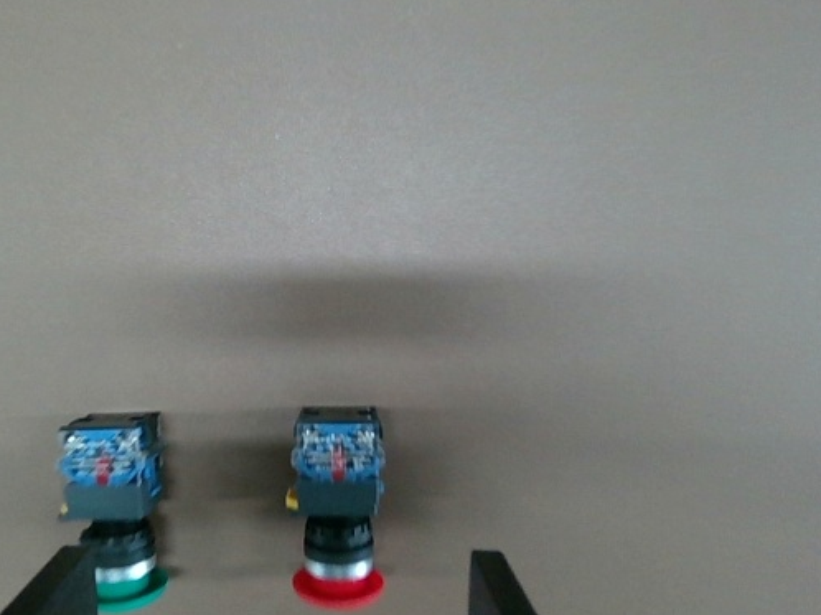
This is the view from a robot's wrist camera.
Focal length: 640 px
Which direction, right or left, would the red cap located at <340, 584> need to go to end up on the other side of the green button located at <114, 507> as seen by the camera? left
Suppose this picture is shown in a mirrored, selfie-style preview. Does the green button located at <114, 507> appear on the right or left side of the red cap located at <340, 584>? right
